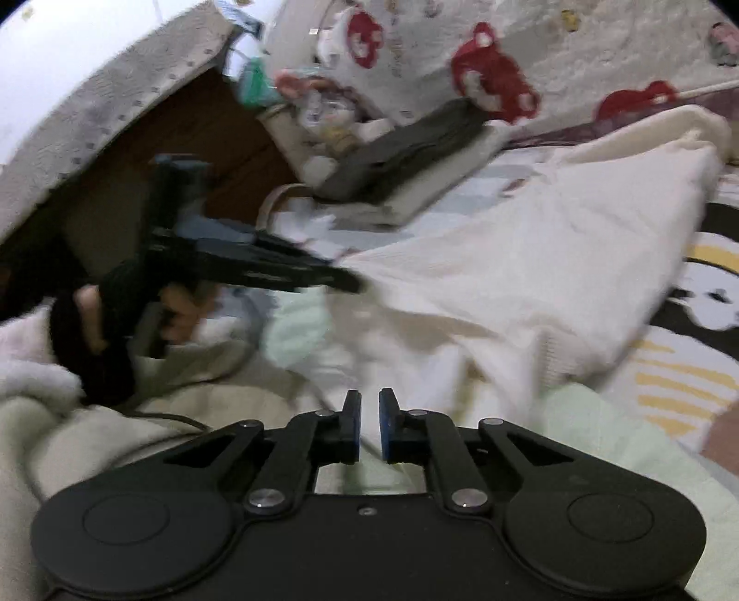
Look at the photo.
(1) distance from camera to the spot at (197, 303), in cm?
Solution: 26.5 cm
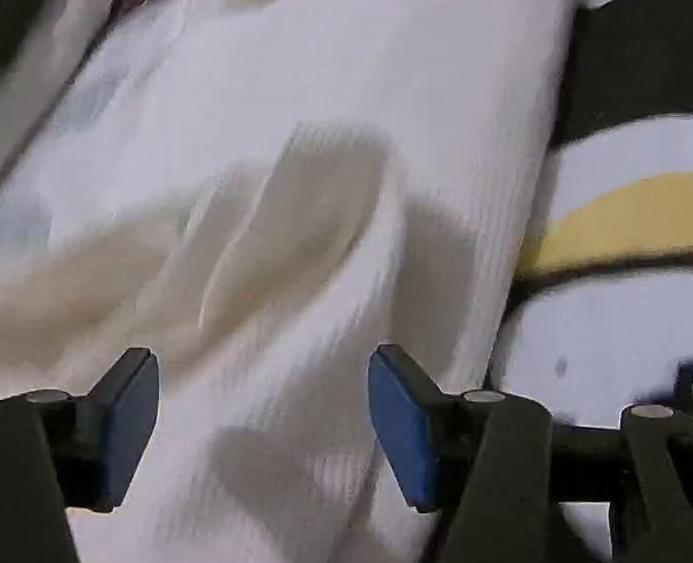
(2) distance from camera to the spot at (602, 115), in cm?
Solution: 25.5 cm
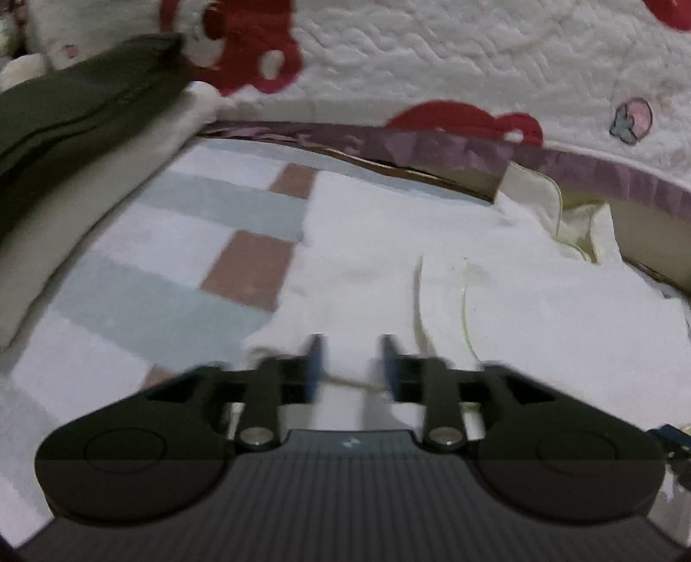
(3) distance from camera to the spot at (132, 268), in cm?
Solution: 20.9 cm
